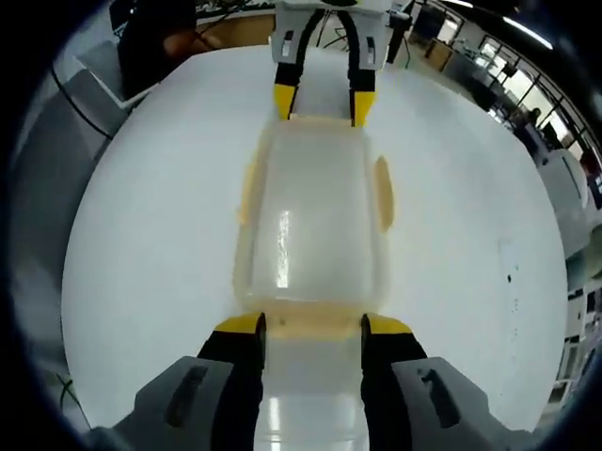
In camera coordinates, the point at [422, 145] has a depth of 211 mm.
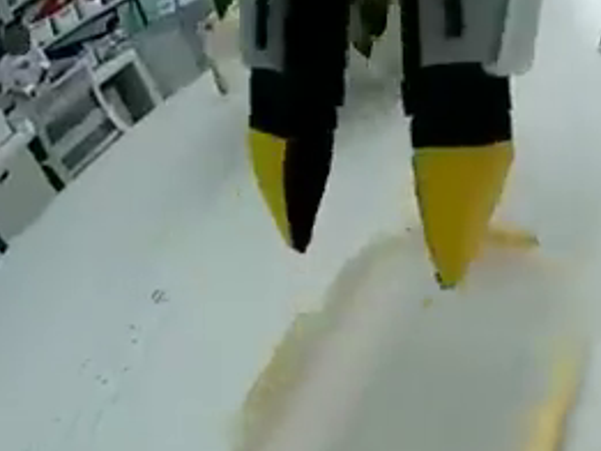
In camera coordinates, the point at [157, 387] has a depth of 334 mm.
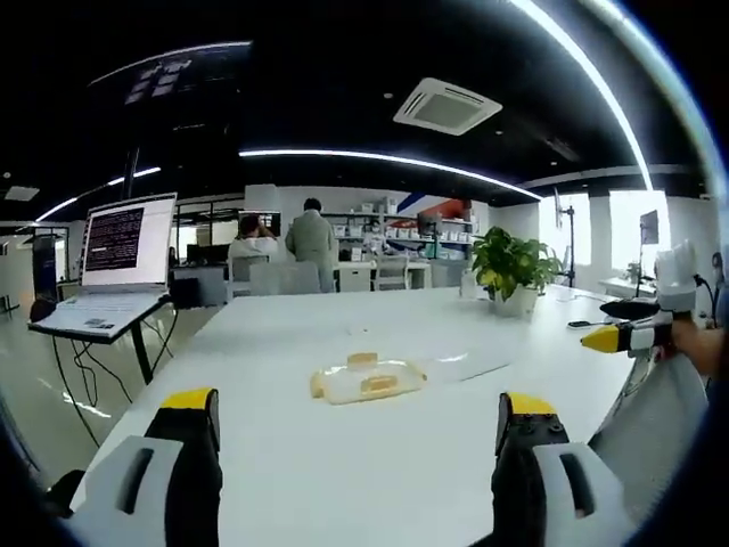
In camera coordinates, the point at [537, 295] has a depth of 701 mm.
